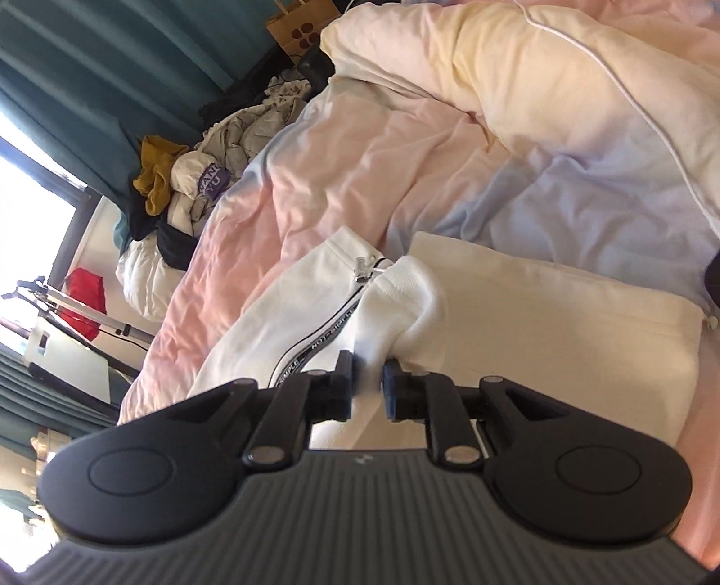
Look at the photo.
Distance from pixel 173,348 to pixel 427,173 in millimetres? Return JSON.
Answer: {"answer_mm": 439}
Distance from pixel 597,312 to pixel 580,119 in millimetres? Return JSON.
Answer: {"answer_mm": 152}
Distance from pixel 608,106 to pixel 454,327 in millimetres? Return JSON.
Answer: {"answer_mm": 208}
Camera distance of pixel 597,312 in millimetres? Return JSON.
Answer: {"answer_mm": 174}
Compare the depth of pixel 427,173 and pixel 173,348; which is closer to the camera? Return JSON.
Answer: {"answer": "pixel 427,173"}
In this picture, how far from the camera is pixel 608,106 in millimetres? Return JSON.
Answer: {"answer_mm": 176}
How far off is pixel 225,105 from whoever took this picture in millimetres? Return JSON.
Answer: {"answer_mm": 1035}
